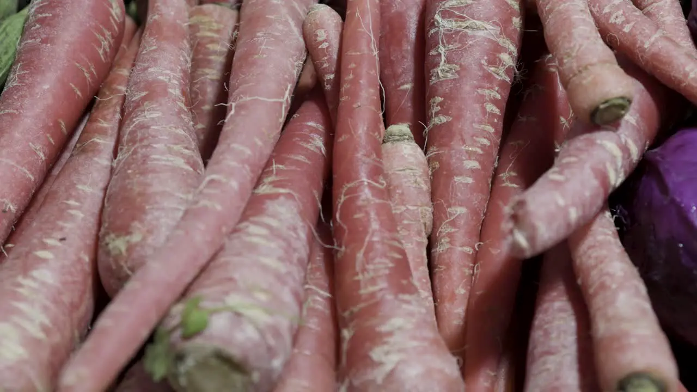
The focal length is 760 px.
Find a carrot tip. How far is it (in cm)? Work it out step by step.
Pixel: (640, 384)
Opposite edges: (617, 383), (665, 384)
Apparent size = √((665 - 617)² + (384 - 383)²) = 48 px
True size ≈ 1.9 cm
Distance = focal length · true size / apparent size = 760 · 1.9 / 48 = 30.1 cm
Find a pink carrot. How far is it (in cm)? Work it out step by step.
Pixel: (256, 271)
Opposite edges: (204, 389), (323, 98)
Apparent size = √((323 - 204)² + (389 - 98)²) = 314 px
True size ≈ 13.6 cm
Distance = focal length · true size / apparent size = 760 · 13.6 / 314 = 32.9 cm
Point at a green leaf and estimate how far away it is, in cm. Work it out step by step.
Pixel: (158, 356)
Opposite edges: (156, 381), (161, 329)
Apparent size = √((161 - 156)² + (381 - 329)²) = 52 px
True size ≈ 2.1 cm
Distance = focal length · true size / apparent size = 760 · 2.1 / 52 = 30.7 cm
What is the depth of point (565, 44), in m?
0.385
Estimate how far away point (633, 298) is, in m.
0.336
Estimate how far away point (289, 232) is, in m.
0.365
